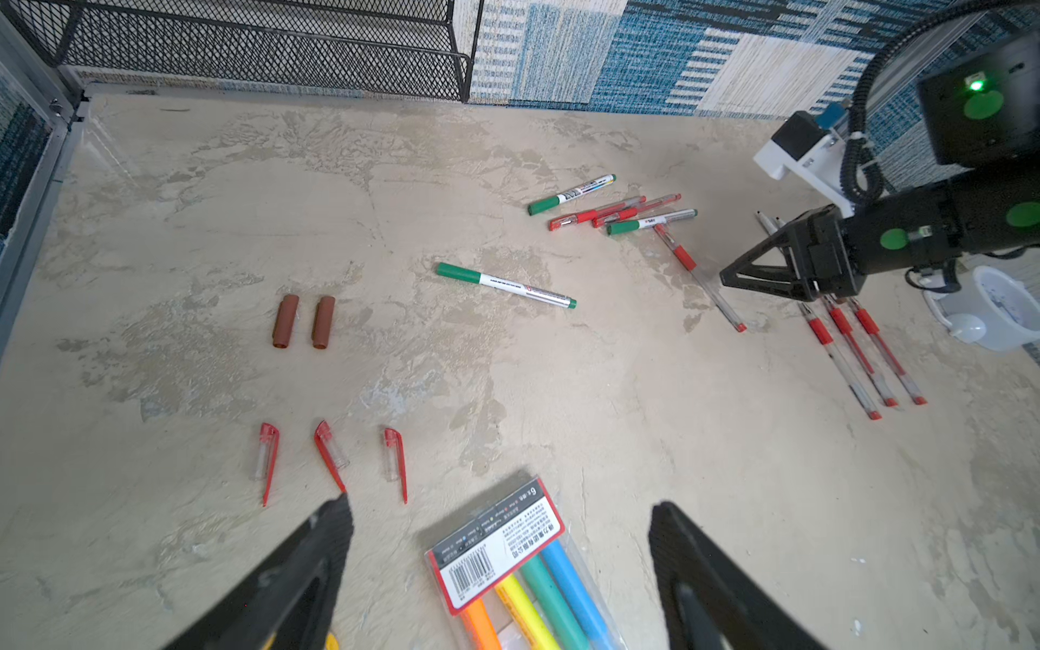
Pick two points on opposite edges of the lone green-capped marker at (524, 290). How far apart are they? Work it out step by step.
Real size ≈ 14.1 cm
Opposite edges: (437, 267), (576, 304)
Apparent size = √((576 − 437)² + (304 − 267)²) = 144 px
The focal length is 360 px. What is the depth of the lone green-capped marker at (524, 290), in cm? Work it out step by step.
Distance = focal length × real size / apparent size = 360 × 14.1 / 144 = 35.2 cm
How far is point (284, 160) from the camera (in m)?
0.381
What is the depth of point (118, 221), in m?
0.314
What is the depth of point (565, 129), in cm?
50.7
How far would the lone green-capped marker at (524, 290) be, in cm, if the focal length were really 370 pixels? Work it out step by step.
Distance = focal length × real size / apparent size = 370 × 14.1 / 144 = 36.2 cm
